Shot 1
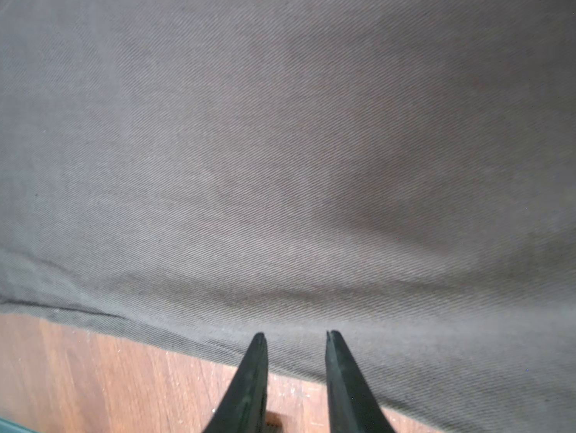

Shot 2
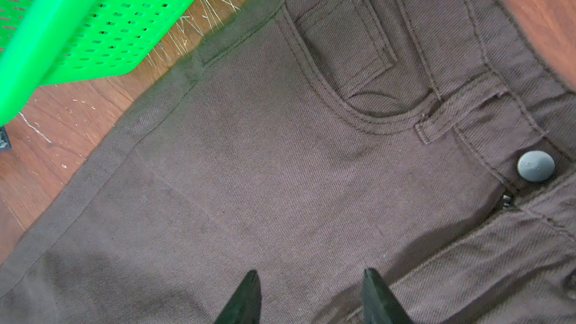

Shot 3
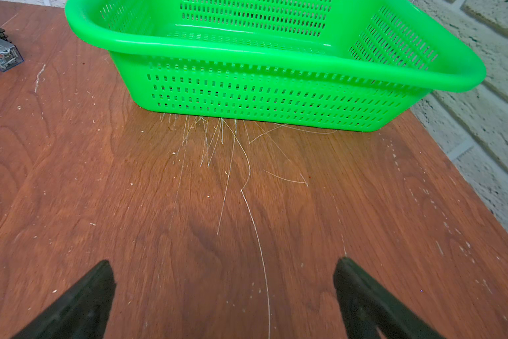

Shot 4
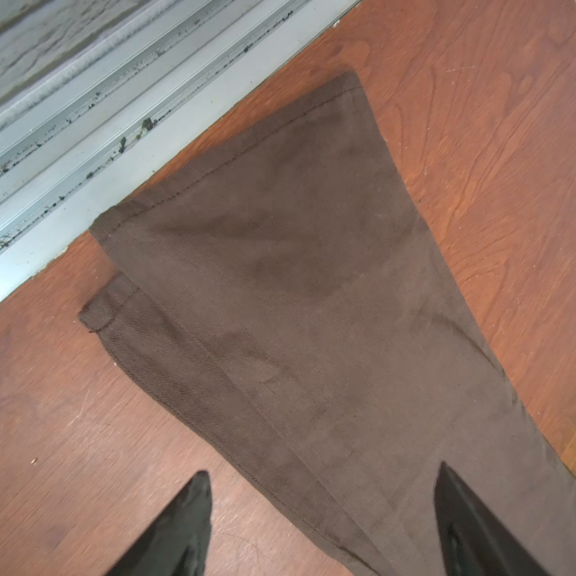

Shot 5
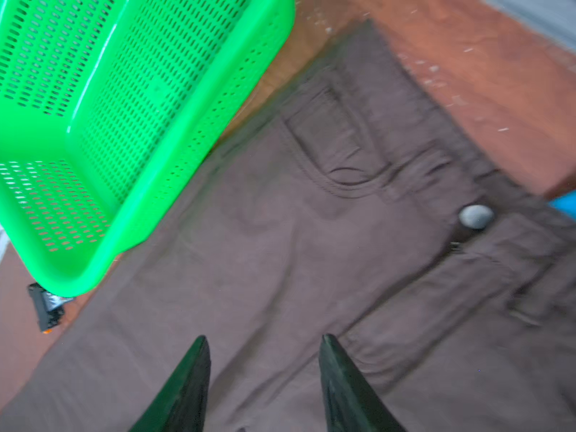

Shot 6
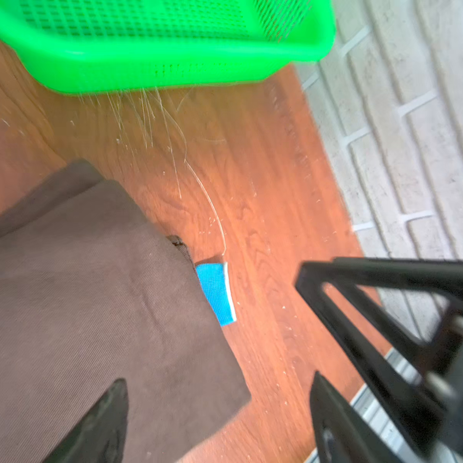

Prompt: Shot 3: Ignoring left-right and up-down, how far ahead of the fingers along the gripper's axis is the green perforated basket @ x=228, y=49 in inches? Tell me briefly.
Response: About 4.4in along the axis.

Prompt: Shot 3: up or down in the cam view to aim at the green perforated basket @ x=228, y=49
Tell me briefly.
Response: Looks like up.

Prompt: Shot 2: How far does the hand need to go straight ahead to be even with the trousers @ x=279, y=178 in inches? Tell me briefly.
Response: Approx. 3.8in.

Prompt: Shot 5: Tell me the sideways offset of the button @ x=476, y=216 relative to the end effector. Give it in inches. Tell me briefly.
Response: For the button @ x=476, y=216: 6.3in right.

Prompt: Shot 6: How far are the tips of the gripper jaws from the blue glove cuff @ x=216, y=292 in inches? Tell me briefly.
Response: It measures 8.0in.

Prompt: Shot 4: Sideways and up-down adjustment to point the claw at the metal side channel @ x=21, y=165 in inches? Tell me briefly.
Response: Approximately 7.6in left and 2.6in up.

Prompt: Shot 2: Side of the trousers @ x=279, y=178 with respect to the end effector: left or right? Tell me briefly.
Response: I'd say left.

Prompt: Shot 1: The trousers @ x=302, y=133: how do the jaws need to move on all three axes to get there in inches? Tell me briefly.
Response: 0.1in right, 2.2in up and 2.9in forward to reach the trousers @ x=302, y=133.

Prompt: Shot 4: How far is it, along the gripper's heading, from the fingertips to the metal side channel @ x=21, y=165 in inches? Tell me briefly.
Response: About 6.5in, forward only.

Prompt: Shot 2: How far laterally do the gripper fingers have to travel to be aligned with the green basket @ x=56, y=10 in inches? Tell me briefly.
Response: Looks like 4.0in left.

